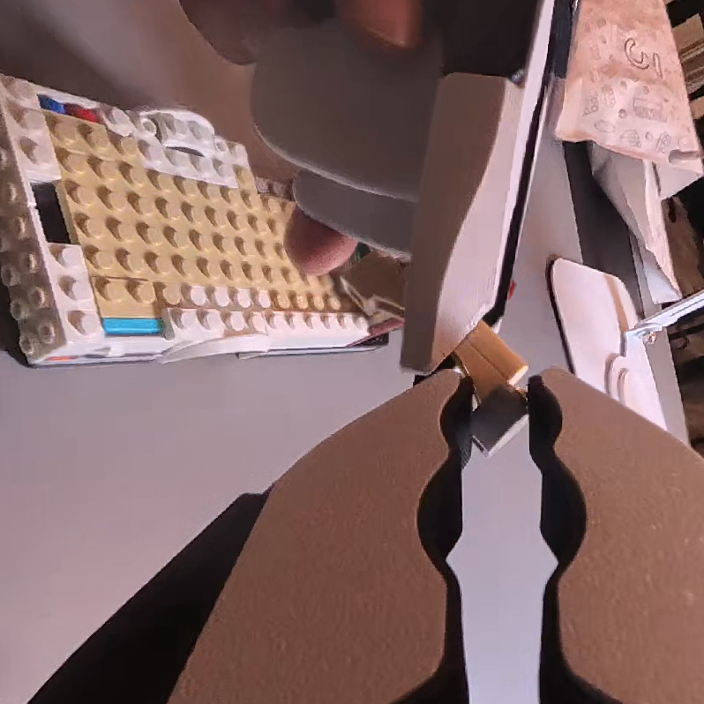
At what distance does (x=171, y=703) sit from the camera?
71 mm

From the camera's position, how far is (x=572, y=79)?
0.523 m

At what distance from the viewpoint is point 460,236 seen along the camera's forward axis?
133mm

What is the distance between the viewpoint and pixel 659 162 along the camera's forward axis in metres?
0.536

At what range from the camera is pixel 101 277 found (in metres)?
0.190

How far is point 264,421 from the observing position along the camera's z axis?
23.9 centimetres

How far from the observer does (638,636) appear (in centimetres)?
6.8

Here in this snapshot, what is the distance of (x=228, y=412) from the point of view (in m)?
0.229
